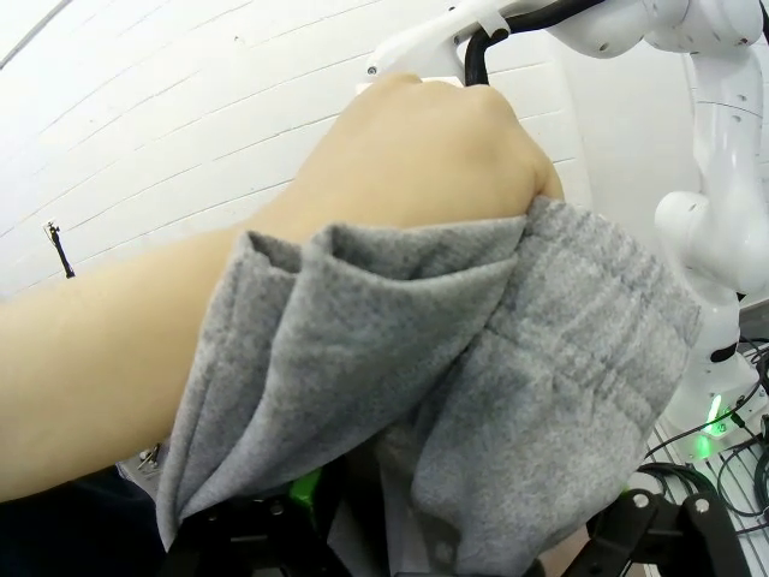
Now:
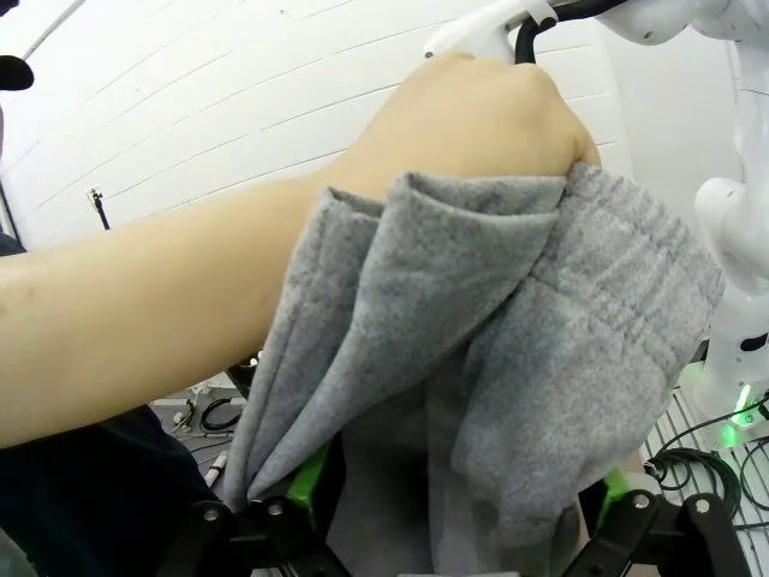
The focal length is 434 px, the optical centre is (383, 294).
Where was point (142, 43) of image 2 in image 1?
[97, 72]
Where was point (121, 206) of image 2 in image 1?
[79, 239]
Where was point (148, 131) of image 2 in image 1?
[104, 162]
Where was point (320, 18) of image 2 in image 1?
[274, 44]
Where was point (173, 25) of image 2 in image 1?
[128, 53]
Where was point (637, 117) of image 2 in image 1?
[593, 132]
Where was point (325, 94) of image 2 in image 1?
[279, 121]
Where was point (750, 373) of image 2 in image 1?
[720, 383]
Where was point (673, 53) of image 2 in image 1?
[628, 66]
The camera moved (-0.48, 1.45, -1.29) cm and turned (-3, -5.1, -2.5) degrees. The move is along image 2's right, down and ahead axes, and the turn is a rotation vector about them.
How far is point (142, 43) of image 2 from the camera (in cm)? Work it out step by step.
Same point in image 1: (97, 72)
Lens distortion: too large to triangulate
Depth by eye ≈ 154.6 cm
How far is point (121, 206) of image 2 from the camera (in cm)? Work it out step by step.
Same point in image 1: (79, 239)
Lens distortion: too large to triangulate
Depth by eye ≈ 194.8 cm
